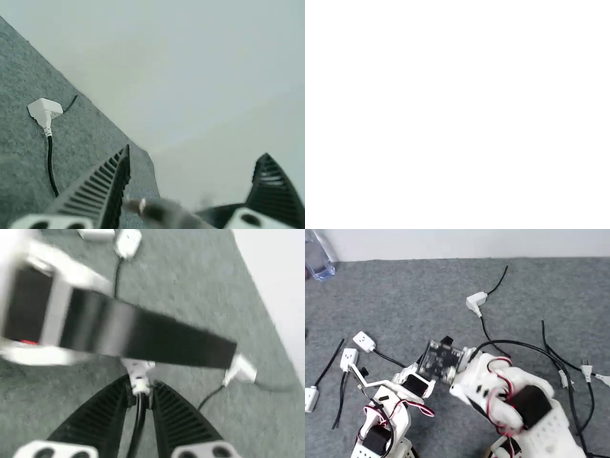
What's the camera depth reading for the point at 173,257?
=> 0.395 meters
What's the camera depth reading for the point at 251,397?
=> 0.396 meters
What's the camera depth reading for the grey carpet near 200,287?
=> 0.405 meters
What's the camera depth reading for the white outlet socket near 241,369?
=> 0.365 meters
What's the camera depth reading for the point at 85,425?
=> 0.087 meters
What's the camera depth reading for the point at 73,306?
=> 0.078 meters
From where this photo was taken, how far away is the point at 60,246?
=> 0.313 meters
